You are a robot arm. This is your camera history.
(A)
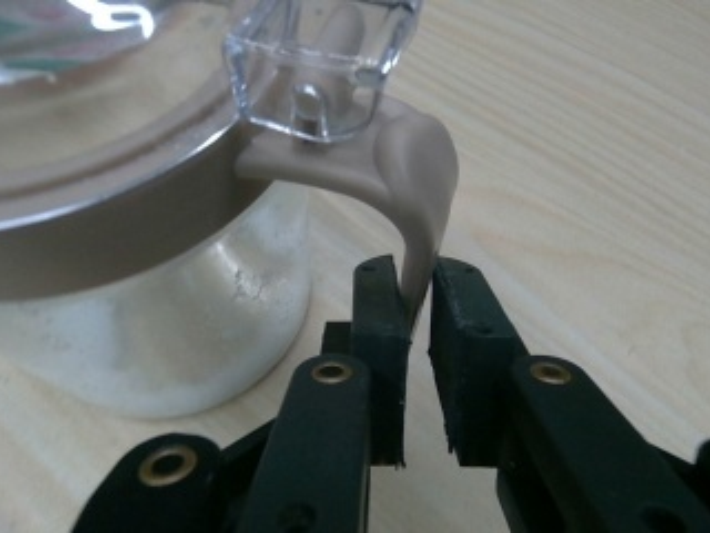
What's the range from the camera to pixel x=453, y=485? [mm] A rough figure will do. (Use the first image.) 128
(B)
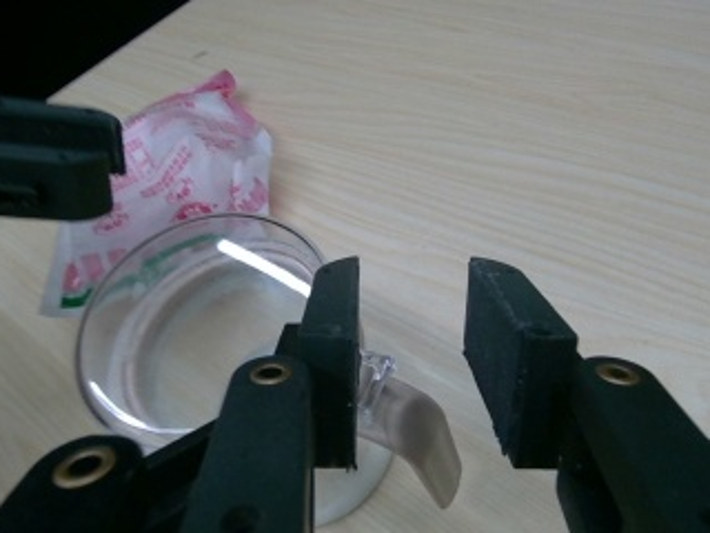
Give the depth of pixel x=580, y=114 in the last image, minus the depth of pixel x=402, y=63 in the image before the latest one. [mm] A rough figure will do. 102
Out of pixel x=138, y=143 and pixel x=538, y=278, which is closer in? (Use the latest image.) pixel x=538, y=278
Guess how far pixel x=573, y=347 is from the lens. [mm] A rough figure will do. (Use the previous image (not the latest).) 149
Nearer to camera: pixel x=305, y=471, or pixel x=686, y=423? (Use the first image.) pixel x=305, y=471
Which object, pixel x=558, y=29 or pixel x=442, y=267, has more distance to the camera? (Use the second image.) pixel x=558, y=29
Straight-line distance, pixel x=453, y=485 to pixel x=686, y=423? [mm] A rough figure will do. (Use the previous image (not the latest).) 75
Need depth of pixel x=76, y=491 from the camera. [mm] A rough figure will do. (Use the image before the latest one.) 122
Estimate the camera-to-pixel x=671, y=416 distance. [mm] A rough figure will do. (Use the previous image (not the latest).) 141
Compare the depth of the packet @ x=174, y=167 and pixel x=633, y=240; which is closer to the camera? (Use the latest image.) pixel x=633, y=240
